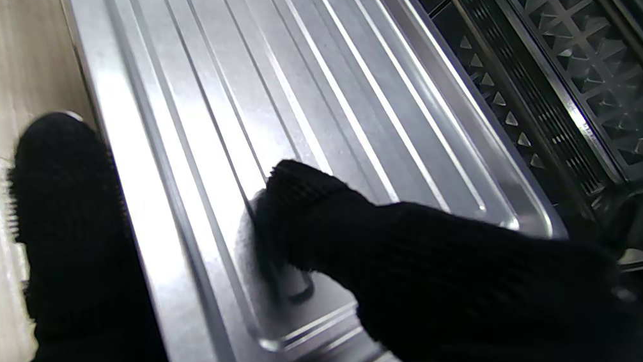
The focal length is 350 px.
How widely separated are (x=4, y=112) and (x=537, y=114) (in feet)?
1.142

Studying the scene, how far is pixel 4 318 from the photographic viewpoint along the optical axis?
0.105 m

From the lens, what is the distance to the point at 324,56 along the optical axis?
165 mm

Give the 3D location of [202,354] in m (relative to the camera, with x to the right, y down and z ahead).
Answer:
(-0.029, 0.043, 0.083)

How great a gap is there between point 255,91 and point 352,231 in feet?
0.262

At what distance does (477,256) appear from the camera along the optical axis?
6.4 cm

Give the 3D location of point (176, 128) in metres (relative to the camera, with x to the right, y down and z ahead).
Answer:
(-0.046, -0.017, 0.106)

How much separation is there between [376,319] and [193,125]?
0.266 feet

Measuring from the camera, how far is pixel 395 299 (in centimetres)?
7.0

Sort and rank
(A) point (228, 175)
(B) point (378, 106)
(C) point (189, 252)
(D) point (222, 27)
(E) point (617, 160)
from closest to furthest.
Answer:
1. (C) point (189, 252)
2. (A) point (228, 175)
3. (D) point (222, 27)
4. (B) point (378, 106)
5. (E) point (617, 160)

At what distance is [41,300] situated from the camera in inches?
2.76

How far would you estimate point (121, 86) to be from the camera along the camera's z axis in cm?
10.0

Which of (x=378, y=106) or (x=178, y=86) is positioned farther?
(x=378, y=106)

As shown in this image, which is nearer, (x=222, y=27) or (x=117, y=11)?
(x=117, y=11)

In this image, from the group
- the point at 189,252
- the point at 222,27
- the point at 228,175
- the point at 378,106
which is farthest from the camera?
the point at 378,106

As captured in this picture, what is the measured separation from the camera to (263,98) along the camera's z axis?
0.137 meters

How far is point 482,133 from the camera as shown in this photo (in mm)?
185

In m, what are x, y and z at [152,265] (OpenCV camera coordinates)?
(-0.042, 0.021, 0.083)

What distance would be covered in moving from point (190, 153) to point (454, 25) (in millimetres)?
303

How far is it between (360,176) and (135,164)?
8.6 centimetres

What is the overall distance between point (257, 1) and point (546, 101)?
0.820 feet

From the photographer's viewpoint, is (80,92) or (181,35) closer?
(181,35)

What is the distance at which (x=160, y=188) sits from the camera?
0.093 m
